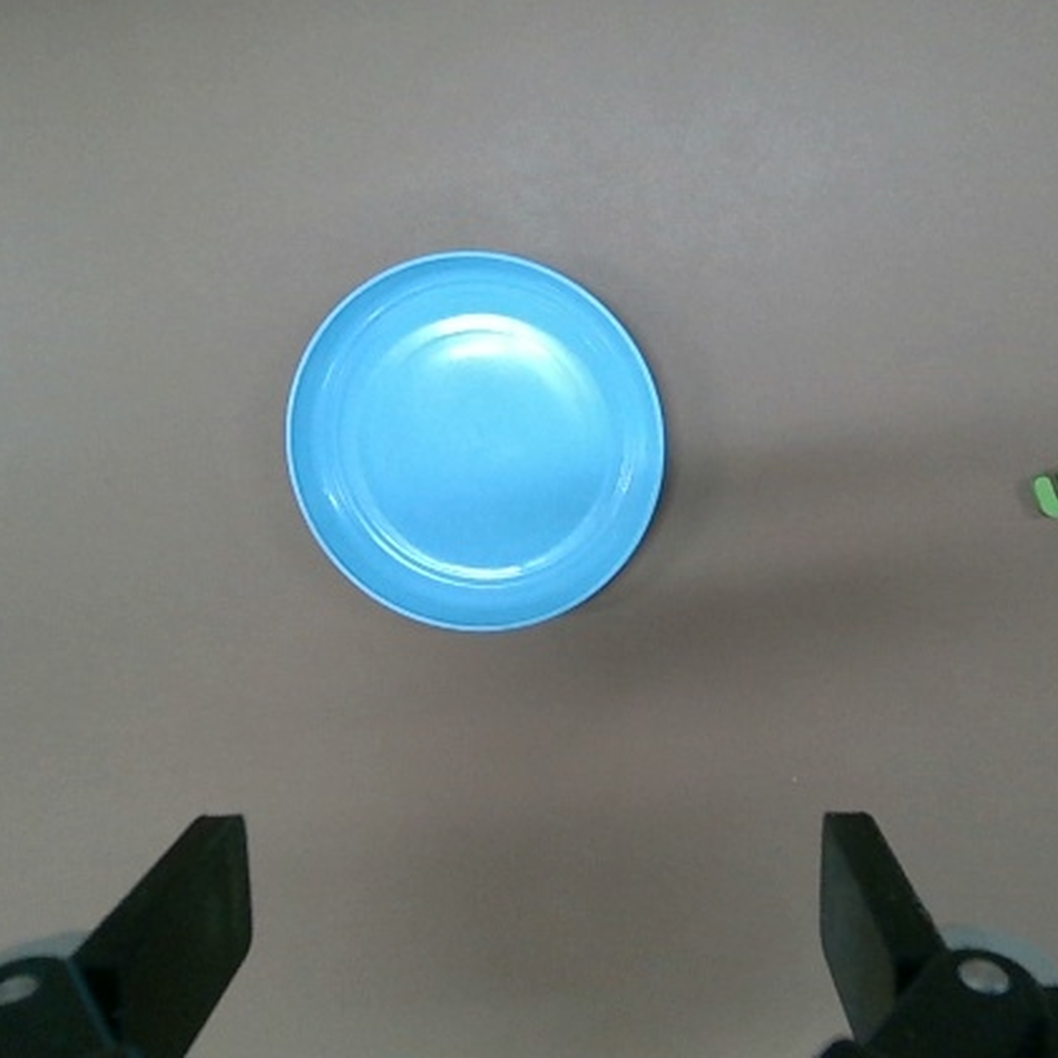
> Which half of a mirrored copy of this photo contains the yellow-green u-or-n letter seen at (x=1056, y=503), left or right?
[1] right
[2] left
[2] left
> With x growing to the right, is centre_x minus the yellow-green u-or-n letter's x greater than zero?
[1] no
[2] yes
[1] no
